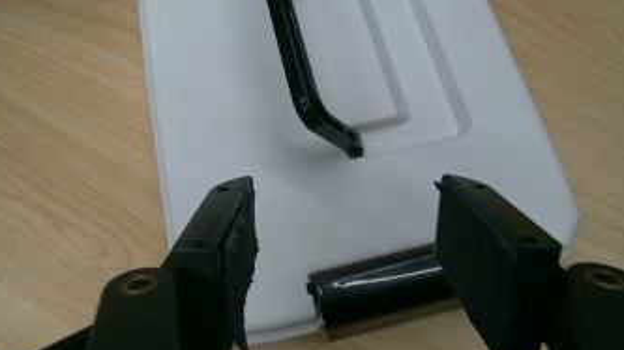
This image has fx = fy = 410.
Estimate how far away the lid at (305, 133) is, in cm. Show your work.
Actual size ≈ 17.4 cm
Edges: (158, 153), (533, 103)
Size in the image = sqrt((533 - 158)^2 + (153 - 103)^2) = 378 px
Depth = focal length * actual size / size in the image = 410 * 17.4 / 378 = 18.9 cm
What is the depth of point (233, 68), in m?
0.196
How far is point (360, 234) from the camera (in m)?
0.169
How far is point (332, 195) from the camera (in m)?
0.174
